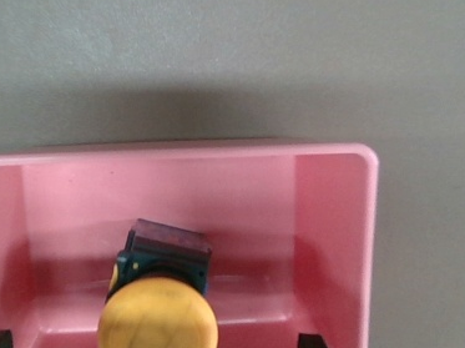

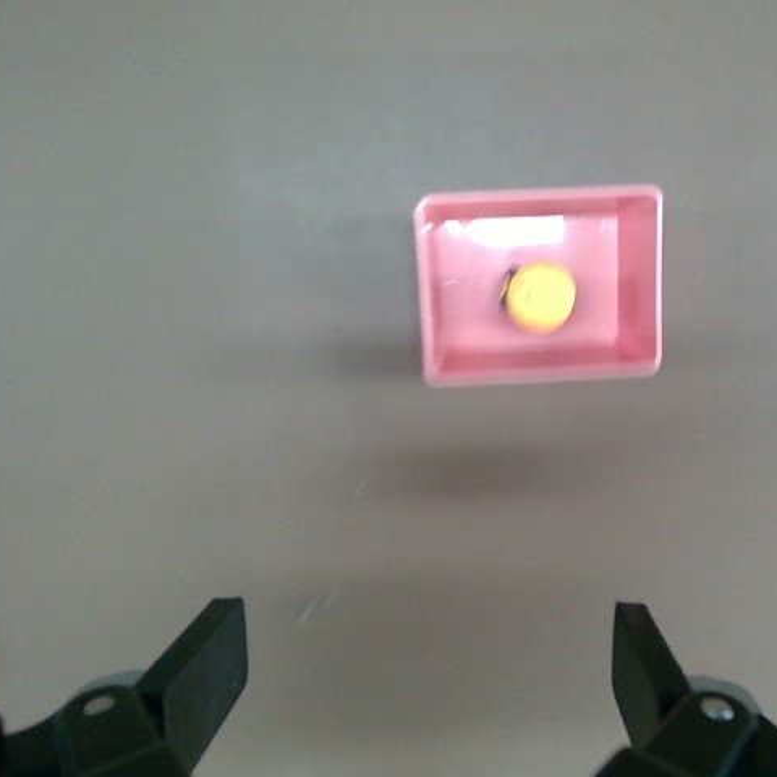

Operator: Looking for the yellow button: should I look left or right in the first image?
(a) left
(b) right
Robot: (a) left
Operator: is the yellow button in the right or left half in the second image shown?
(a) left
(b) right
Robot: (b) right
